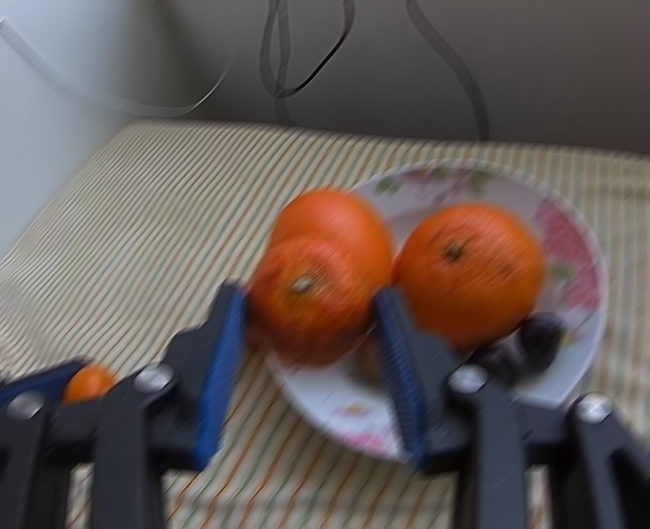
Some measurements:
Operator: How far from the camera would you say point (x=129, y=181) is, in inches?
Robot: Estimated at 16.3 inches.
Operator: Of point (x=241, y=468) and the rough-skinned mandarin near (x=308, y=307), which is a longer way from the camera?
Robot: I think point (x=241, y=468).
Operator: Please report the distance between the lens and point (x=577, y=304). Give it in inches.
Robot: About 7.4 inches.
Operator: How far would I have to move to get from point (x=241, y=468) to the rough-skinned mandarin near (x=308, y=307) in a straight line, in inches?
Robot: I'd say 5.6 inches.
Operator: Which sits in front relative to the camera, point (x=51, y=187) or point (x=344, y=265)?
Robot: Point (x=344, y=265) is the nearer one.
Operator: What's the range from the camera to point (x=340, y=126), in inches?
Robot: Looks like 20.8 inches.
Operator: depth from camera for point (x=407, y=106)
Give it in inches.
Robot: Somewhere near 18.5 inches.
